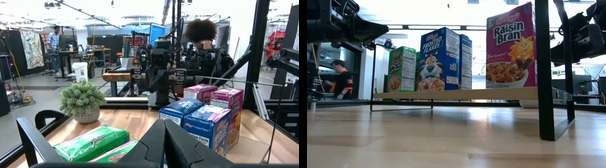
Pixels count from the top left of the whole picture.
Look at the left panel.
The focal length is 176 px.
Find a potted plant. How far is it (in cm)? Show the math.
Position in the image: (82, 99)
Edge pixels: (61, 91), (99, 110)
Size in the image = √((99 - 61)² + (110 - 91)²) = 42 px
Physical size ≈ 14.0 cm
Depth = focal length · physical size / size in the image = 176 · 14.0 / 42 = 58.7 cm
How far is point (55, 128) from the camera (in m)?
0.589
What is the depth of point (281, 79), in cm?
319.7
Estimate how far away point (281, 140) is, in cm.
49.0
